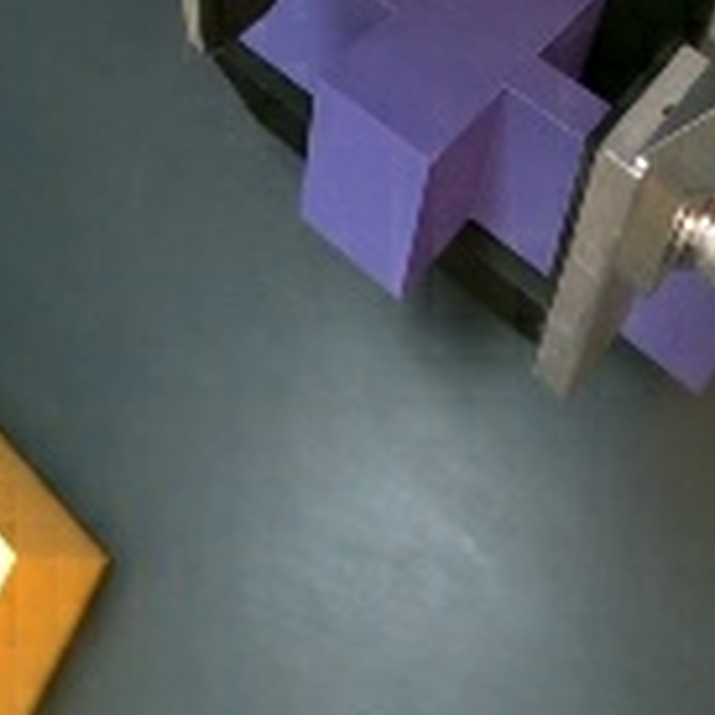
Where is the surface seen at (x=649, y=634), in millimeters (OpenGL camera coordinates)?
(82, -58, -234)

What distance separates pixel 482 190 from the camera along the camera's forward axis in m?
0.204

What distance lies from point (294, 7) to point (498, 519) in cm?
12.6

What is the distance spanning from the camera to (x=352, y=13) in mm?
205

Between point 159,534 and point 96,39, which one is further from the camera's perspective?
point 96,39

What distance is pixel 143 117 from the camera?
29.6cm

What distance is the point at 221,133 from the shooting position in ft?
0.943

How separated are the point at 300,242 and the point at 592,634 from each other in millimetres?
129

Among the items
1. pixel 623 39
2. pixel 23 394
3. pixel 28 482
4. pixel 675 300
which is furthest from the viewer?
pixel 23 394

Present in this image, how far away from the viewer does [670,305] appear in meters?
0.187

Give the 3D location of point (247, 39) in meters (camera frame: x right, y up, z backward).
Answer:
(-0.031, 0.069, -0.231)

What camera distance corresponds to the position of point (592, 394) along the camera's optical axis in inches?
9.68

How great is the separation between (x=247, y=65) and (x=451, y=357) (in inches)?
3.59

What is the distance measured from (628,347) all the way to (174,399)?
0.147m

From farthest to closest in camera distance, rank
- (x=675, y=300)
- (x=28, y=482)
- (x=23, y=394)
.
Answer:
(x=23, y=394) → (x=28, y=482) → (x=675, y=300)

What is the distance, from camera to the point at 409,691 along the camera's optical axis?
0.810 ft

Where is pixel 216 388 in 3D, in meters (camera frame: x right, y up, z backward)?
(-0.047, -0.008, -0.274)

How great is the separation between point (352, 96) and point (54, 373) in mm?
165

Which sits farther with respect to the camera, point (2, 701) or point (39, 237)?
point (39, 237)

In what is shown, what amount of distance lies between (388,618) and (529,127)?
0.397ft

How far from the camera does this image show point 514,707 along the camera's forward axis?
24.0 cm

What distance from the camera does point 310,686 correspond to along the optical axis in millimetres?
254
